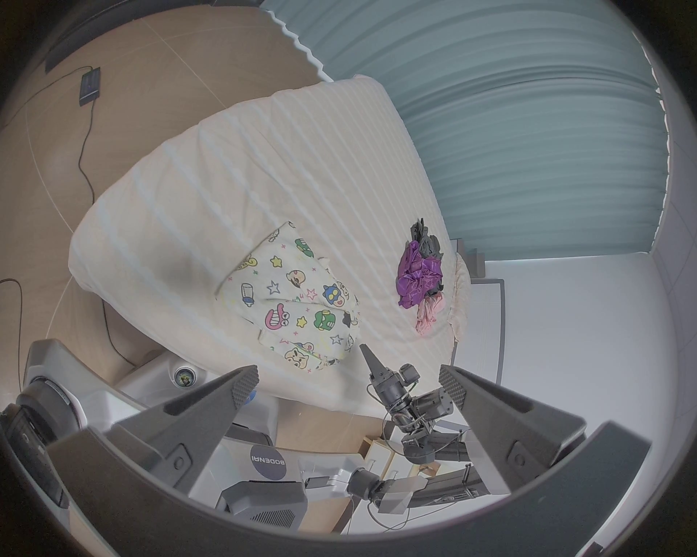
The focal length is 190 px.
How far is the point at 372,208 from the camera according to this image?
2.024 feet

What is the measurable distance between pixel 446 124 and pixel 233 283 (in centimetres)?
164.8

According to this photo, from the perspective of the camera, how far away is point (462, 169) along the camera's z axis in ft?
4.15

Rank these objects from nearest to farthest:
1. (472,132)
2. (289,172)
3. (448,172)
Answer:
1. (289,172)
2. (472,132)
3. (448,172)

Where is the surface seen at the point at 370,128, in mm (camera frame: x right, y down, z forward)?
(95, -625, 653)

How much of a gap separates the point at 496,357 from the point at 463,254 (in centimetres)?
112.0

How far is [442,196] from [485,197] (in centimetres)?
39.5

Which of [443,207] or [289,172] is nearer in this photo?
[289,172]

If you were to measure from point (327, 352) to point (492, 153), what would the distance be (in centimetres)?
172.2

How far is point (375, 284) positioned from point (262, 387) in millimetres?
435

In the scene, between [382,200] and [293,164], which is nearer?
[293,164]

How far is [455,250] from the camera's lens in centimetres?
187.4

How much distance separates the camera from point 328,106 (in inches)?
18.78

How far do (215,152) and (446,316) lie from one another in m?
1.51

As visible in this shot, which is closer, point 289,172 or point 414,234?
point 289,172

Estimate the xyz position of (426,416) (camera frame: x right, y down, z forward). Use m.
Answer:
(0.158, 0.276, 0.306)

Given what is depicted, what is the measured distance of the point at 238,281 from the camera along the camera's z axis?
0.882 feet

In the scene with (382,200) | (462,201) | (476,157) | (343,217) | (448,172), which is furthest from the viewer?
(462,201)

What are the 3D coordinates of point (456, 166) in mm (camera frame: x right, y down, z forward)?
(890, -920, 1268)

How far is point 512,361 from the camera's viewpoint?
1160 millimetres

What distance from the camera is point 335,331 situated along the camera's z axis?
387 millimetres

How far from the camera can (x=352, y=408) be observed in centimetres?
51.1

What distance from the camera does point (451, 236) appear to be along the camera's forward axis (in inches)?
75.13
